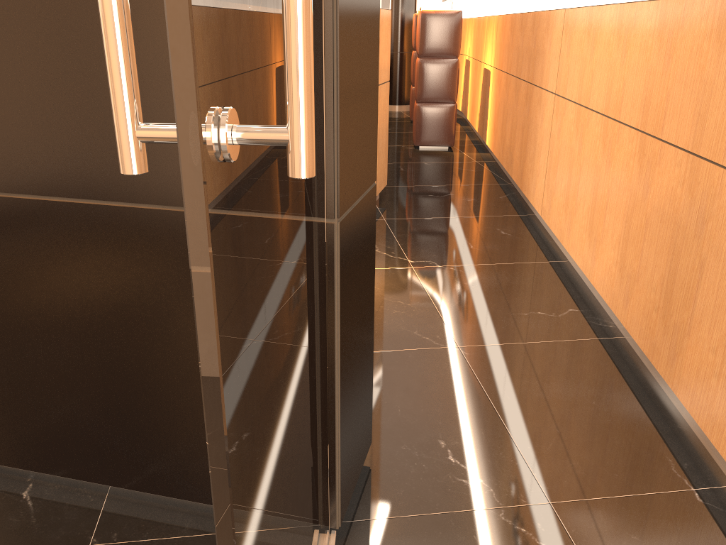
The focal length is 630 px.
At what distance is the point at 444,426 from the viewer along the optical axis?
2.26 m

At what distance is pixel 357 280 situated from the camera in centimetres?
165

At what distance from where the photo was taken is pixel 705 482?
200 centimetres

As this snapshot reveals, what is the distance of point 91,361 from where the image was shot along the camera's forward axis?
1716mm

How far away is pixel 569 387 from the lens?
252 cm

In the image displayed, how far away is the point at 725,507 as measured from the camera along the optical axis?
6.22ft

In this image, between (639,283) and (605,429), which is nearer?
(605,429)

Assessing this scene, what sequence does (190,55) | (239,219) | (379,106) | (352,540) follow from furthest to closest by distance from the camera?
(379,106), (352,540), (239,219), (190,55)

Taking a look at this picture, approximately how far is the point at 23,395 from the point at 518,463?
1546mm

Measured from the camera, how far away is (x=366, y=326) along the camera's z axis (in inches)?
71.3

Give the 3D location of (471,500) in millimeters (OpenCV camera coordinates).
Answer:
(331, 693, 1911)

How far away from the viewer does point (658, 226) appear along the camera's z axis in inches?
97.1

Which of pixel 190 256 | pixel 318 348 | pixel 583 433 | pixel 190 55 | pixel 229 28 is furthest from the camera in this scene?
pixel 583 433

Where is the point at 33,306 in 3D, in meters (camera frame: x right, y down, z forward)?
(-0.89, 0.09, 1.70)

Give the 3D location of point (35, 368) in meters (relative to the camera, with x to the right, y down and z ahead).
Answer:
(-0.92, 0.27, 1.78)

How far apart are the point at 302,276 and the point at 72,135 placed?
2.61 ft

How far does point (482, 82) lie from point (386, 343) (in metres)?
5.53

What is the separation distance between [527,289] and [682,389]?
4.23 feet

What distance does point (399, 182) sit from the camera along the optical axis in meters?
5.78

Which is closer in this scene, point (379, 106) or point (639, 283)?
point (639, 283)

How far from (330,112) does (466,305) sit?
6.83 ft

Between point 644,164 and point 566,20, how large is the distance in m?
1.69

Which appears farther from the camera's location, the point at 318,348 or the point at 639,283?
the point at 639,283
